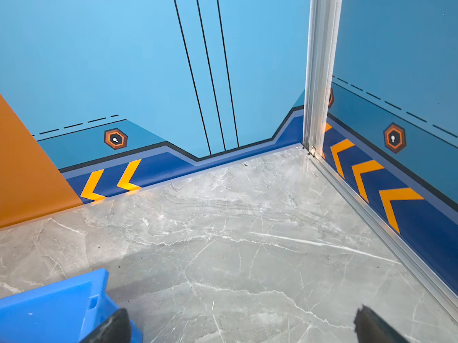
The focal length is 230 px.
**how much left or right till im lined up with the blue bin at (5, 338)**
Just about 270 mm left.

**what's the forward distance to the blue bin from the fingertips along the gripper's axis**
About 101 mm along the axis.

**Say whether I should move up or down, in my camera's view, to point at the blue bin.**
Nudge it down.

